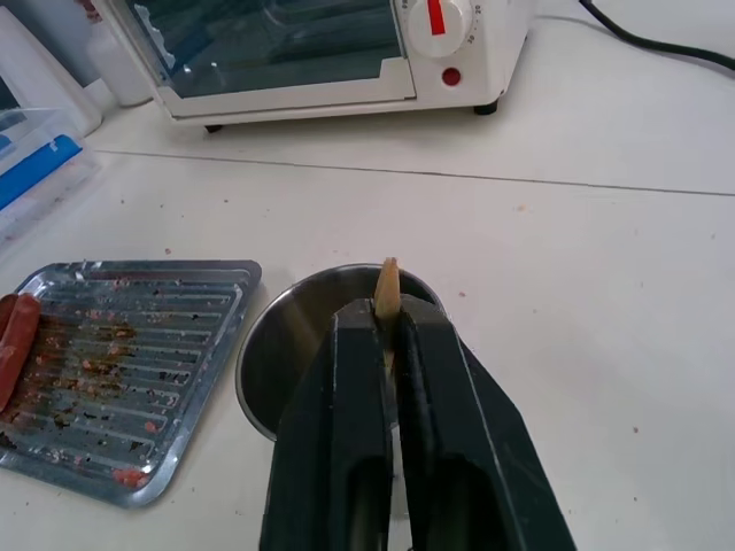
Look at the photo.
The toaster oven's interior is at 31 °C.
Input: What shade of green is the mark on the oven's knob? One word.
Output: Red.
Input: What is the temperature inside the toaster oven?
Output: The inside of the toaster oven is at 31 °C.
Input: Not the pixel distance, the real one: how far is the wooden skewer at (388, 287) from the surface at (108, 506)?
Output: approx. 19.8 cm
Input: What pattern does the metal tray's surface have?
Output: Parallel raised ridges.
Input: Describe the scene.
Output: A dark gripper holds a thin tan piece above a round metal container on a white, crumb-specked surface. To the left is a dirty metal tray with reddish sausage-like items at its edge. A white toaster oven stands at the back, with a clear and blue plastic container off to the left.
Input: Give me the range from the camera to the wooden skewer at (388, 287).
Output: approx. 8.5 cm
